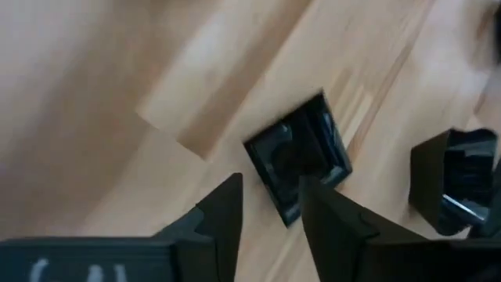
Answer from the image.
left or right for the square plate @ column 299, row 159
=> Right
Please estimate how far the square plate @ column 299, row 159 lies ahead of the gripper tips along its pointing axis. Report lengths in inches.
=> Roughly 2.1 inches
